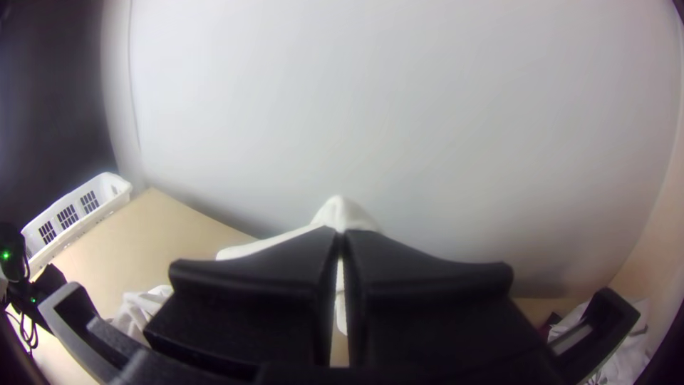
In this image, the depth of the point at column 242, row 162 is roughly 0.572 m.
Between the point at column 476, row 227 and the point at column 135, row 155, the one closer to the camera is the point at column 476, row 227.
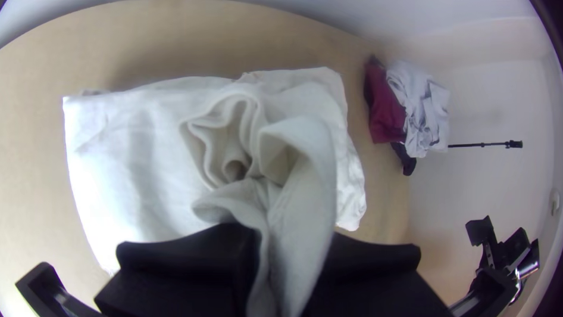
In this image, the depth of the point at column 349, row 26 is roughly 0.570 m.
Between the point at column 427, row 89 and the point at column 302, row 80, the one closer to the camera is the point at column 302, row 80.
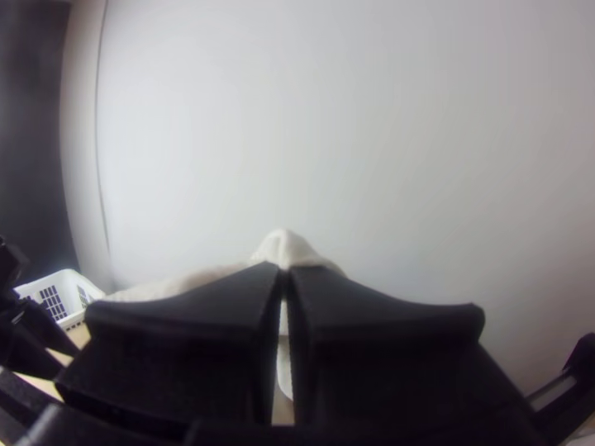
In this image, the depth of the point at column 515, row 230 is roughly 0.379 m.
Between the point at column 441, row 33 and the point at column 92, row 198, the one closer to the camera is the point at column 441, row 33.
